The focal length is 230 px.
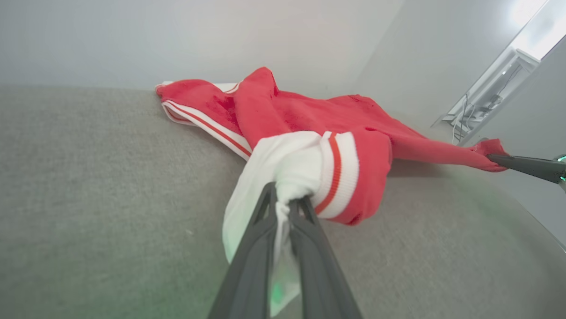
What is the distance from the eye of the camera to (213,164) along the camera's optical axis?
0.21 m

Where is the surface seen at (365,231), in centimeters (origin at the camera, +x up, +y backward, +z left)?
(-6.3, -20.1, -7.3)

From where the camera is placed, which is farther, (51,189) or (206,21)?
(206,21)

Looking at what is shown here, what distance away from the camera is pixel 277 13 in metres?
0.40

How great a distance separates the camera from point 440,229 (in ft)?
0.76

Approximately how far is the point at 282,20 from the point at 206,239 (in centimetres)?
40.4

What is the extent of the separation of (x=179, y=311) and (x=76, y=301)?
5.0 centimetres

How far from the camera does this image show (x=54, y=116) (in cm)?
19.6

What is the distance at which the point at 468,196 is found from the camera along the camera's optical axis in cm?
29.7

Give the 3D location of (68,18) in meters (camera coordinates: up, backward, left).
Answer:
(0.180, -0.273, 0.274)

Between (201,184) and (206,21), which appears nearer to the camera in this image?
(201,184)

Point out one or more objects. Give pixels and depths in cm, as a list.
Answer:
- pale wall (222, 26): 36.9 cm

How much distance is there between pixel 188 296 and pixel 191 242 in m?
0.03

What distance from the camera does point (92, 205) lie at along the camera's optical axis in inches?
5.82

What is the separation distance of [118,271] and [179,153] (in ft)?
0.34

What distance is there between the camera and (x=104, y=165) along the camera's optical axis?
0.566 ft

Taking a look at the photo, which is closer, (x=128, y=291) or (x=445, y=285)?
(x=128, y=291)

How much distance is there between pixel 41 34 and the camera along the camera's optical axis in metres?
0.27
